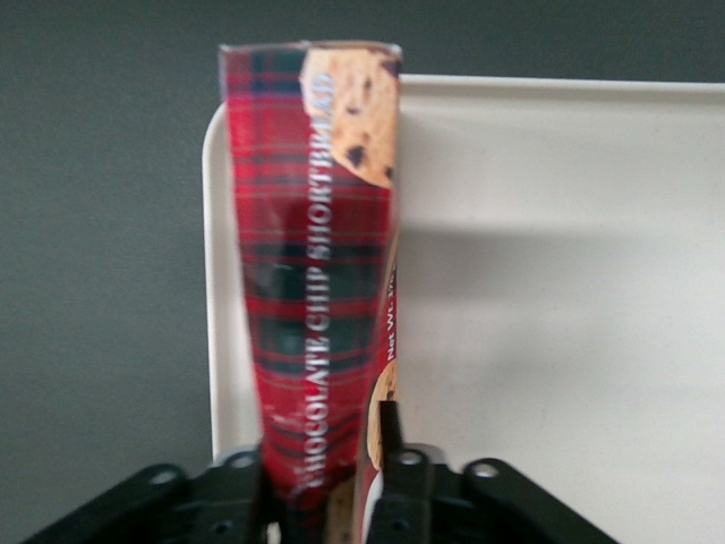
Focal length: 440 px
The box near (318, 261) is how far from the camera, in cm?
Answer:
I'd estimate 9.3 centimetres.
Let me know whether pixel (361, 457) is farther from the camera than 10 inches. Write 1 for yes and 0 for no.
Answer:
0
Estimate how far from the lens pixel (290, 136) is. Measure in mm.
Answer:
Looks like 92 millimetres.
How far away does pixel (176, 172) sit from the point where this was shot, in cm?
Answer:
The camera is 18.8 centimetres from pixel (176, 172).
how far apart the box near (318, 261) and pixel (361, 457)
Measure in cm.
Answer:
Roughly 5.2 centimetres.
